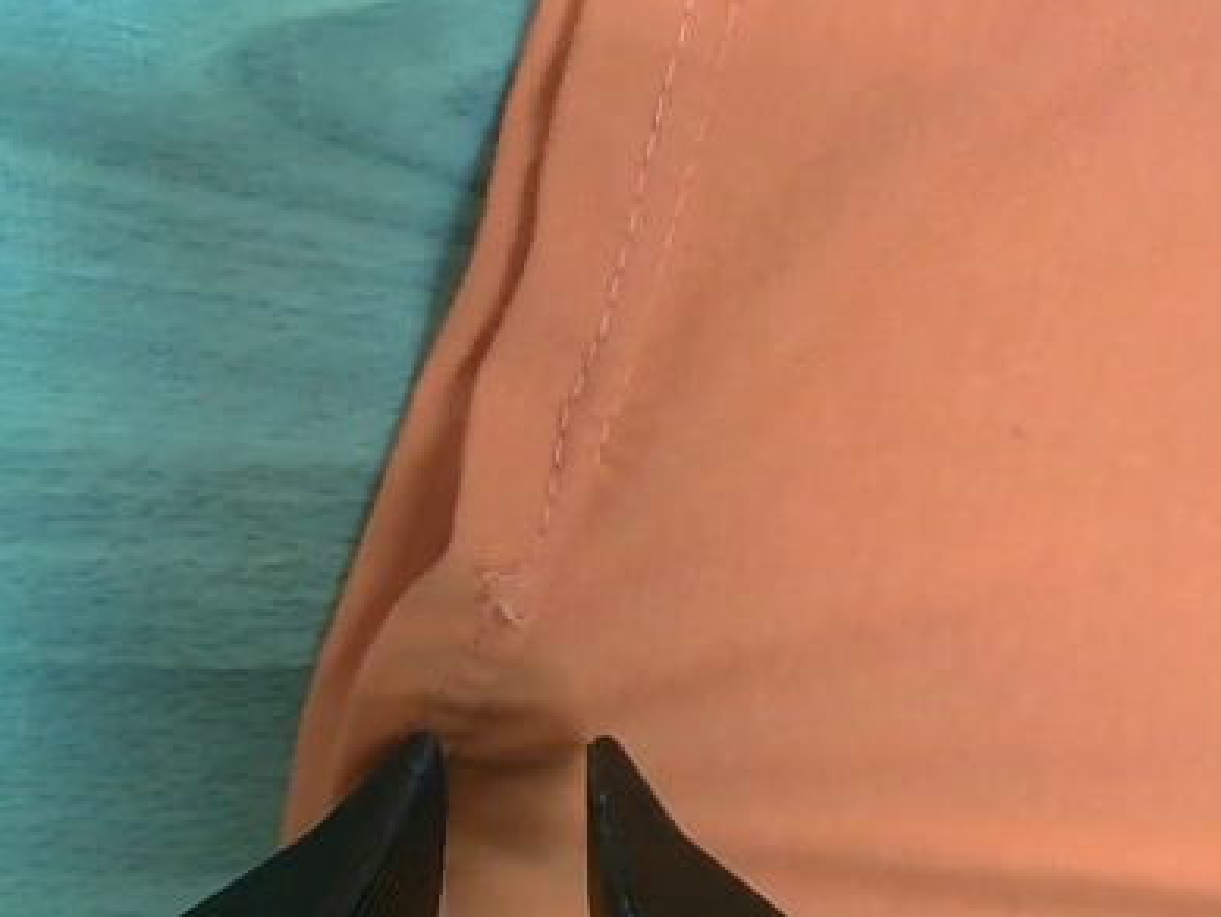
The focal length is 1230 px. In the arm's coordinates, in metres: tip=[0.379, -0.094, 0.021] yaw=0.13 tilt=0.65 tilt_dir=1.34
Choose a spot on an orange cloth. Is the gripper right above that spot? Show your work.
Orange cloth: pixel (977, 422)
Where the gripper would land: (490, 738)
Offset right in the image ≈ 0.067 m
Offset up in the image ≈ 0.038 m
Image right, in the arm's axes = (cos(yaw), sin(yaw)) = (cos(0.13), sin(0.13)) = (0.992, 0.130)
Image up, in the arm's axes = (-sin(yaw), cos(yaw)) = (-0.130, 0.992)
Move = offset right × image right + offset up × image up = 0.067 × (0.992, 0.130) + 0.038 × (-0.130, 0.992) = (0.062, 0.046) m
New position = tip + move = (0.379, -0.094) + (0.062, 0.046) = (0.441, -0.048) m
Length of the move = √(0.062² + 0.046²) = 0.077 m
Lined up (within 0.02 m)? 0.077 ≥ 0.02, so no
